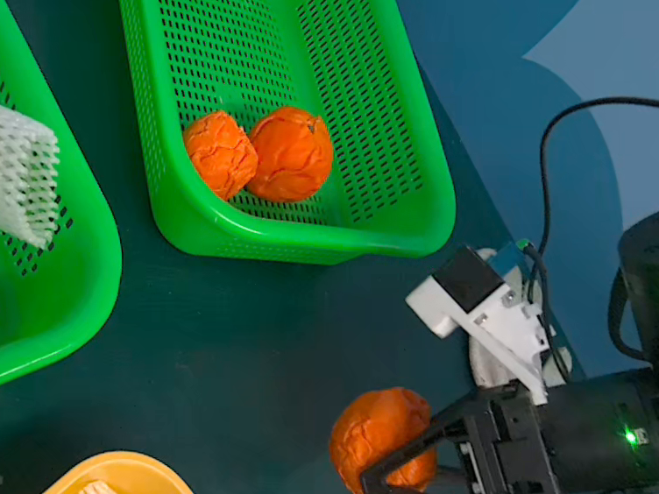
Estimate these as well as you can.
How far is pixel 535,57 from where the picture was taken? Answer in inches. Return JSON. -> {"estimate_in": 30.0}
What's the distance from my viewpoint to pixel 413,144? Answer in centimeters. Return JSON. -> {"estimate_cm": 53.5}
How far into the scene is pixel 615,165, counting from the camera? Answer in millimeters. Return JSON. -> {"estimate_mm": 732}
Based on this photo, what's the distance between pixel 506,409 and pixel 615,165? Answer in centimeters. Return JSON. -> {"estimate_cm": 44.0}
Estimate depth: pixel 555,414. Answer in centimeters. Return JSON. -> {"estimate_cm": 36.6}
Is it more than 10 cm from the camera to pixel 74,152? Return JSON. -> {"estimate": true}
